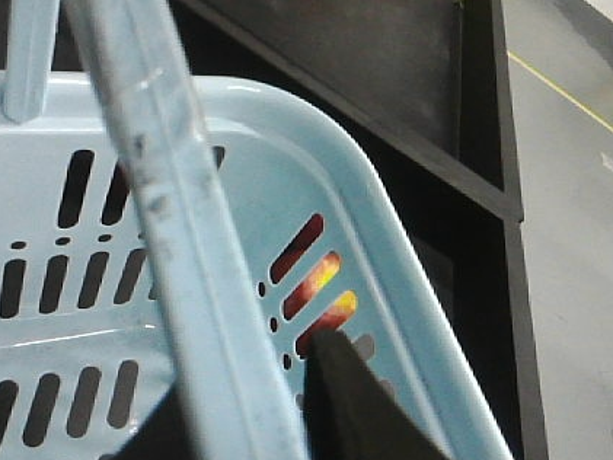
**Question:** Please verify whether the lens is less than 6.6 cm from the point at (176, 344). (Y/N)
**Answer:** N

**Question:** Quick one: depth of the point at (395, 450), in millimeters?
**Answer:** 82 mm

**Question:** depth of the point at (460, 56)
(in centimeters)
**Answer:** 110.9 cm

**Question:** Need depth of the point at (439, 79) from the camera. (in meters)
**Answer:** 1.004 m

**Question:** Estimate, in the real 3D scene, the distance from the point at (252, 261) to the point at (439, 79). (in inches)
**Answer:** 30.8 in

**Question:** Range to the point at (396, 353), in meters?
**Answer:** 0.223 m

